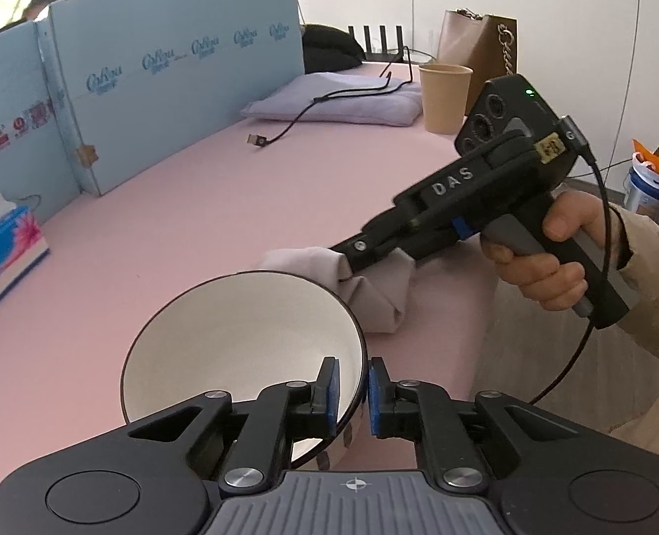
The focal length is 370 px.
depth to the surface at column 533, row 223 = 8 inches.
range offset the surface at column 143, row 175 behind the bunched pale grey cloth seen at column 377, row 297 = 11 inches.
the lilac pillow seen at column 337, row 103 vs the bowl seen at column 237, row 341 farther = The lilac pillow.
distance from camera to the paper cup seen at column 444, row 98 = 18 inches.
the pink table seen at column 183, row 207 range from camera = 15 inches.
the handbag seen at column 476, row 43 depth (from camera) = 19 inches.
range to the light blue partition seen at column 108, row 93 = 16 inches.
